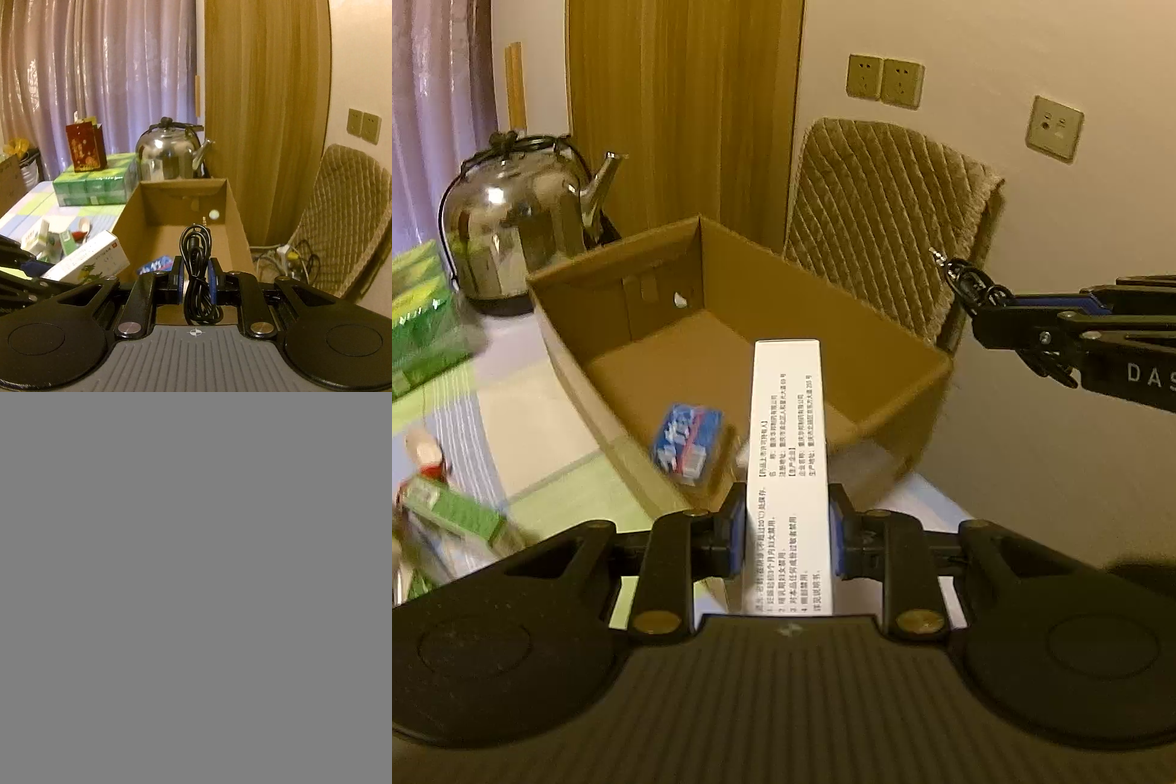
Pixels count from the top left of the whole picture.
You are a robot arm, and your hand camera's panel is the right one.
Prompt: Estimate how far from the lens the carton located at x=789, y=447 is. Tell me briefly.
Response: Roughly 150 mm.

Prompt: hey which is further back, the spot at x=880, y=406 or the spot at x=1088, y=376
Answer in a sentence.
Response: The farther one is the spot at x=880, y=406.

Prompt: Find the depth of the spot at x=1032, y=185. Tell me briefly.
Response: Roughly 591 mm from the viewpoint.

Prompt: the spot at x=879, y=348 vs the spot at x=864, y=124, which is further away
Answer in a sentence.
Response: I'd go with the spot at x=864, y=124.

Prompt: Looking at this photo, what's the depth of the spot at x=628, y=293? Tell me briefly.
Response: 467 mm.

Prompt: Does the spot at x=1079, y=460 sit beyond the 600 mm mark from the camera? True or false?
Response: true

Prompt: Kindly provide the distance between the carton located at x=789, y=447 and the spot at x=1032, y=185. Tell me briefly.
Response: Somewhere around 689 mm.

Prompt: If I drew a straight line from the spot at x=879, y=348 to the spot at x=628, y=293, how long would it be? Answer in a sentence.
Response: My estimate is 279 mm.

